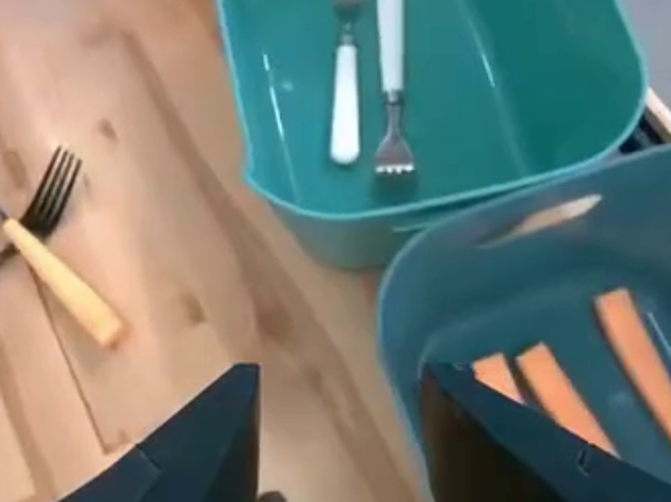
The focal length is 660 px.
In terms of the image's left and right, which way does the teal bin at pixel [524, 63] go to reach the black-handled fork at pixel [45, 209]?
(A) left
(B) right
A
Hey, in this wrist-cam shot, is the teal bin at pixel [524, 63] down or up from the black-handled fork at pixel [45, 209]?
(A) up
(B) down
A
